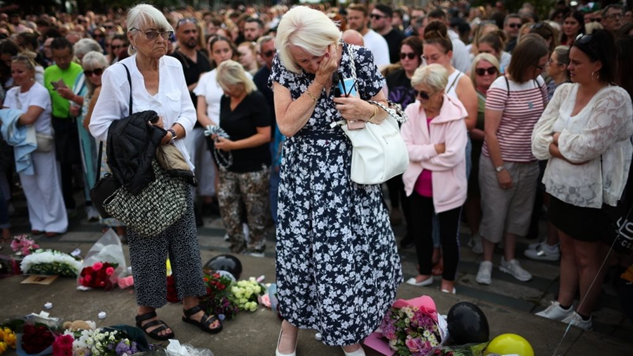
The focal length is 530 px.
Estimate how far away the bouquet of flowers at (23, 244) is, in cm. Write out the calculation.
Edge pixels: (10, 245), (39, 245)
Actual size ≈ 26.2 cm
Apparent size = 39 - 10 = 29 px
Distance = focal length * actual size / apparent size = 530 * 26.2 / 29 = 478.8 cm
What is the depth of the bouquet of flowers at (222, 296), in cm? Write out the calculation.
Edge pixels: (220, 273), (221, 320)
Actual size ≈ 32.8 cm
Apparent size = sqrt((221 - 220)^2 + (320 - 273)^2) = 47 px
Distance = focal length * actual size / apparent size = 530 * 32.8 / 47 = 369.9 cm
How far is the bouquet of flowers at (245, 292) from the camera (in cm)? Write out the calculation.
Edge pixels: (250, 277), (250, 311)
Actual size ≈ 24.7 cm
Apparent size = 311 - 277 = 34 px
Distance = focal length * actual size / apparent size = 530 * 24.7 / 34 = 385.0 cm
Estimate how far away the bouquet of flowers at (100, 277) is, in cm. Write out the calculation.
Edge pixels: (78, 283), (115, 283)
Actual size ≈ 28.7 cm
Apparent size = 115 - 78 = 37 px
Distance = focal length * actual size / apparent size = 530 * 28.7 / 37 = 411.1 cm
